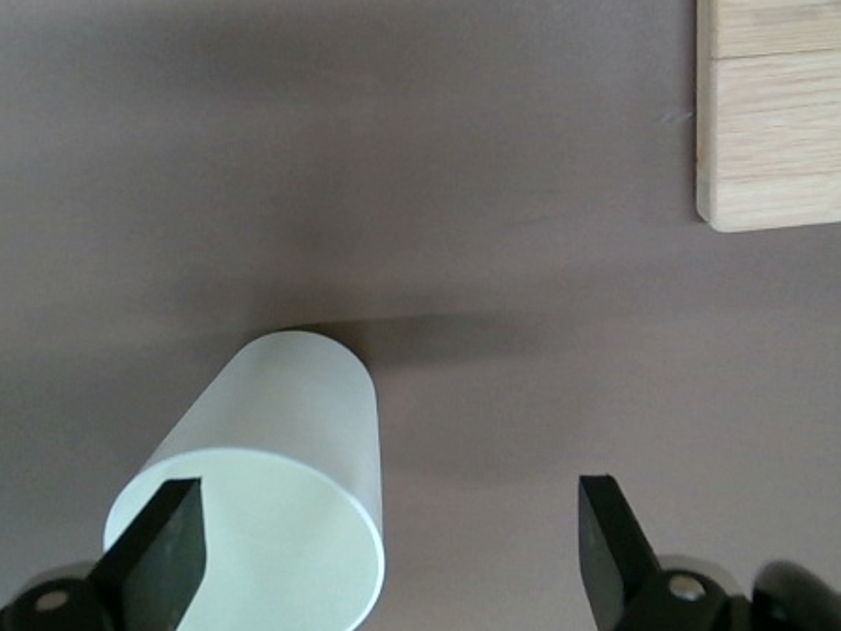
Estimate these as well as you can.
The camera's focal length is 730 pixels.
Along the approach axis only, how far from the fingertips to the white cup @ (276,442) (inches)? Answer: about 1.0 in
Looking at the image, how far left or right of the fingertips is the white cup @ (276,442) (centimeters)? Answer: left: 3.1 cm
